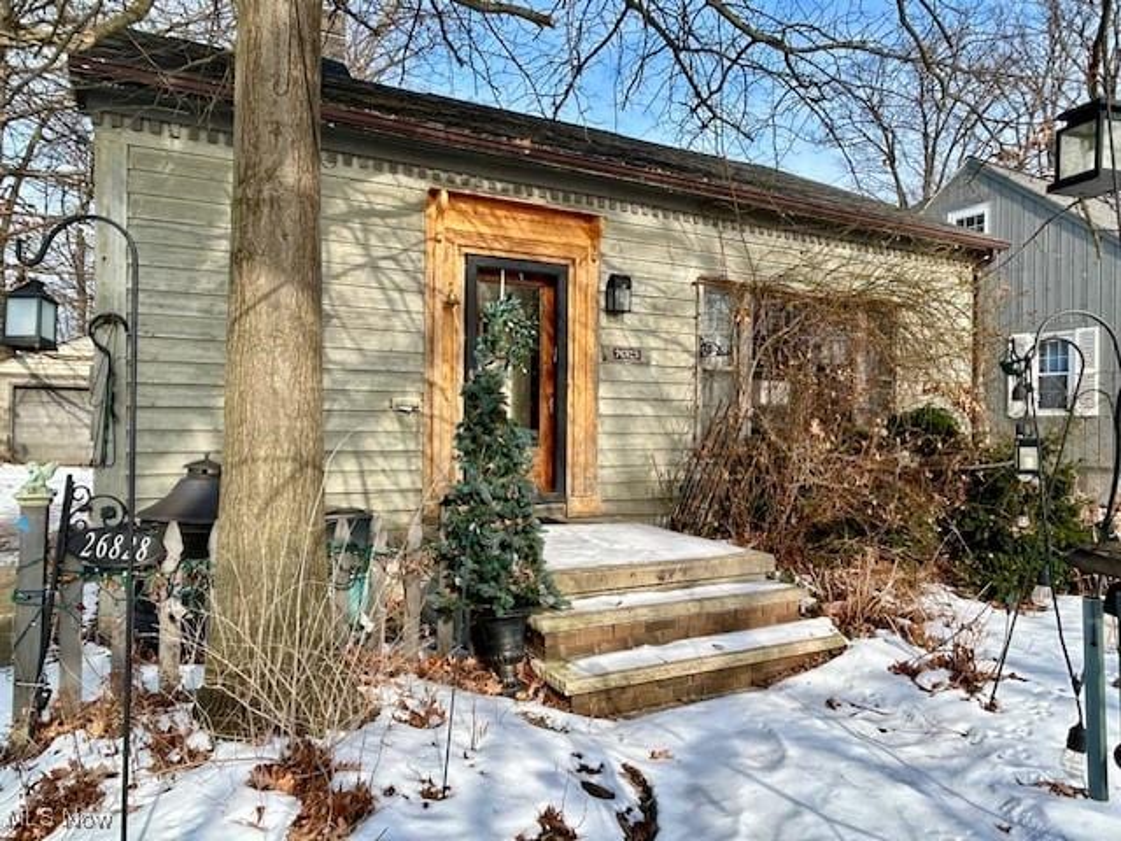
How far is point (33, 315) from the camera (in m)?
2.818
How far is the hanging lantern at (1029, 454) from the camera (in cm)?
408.6
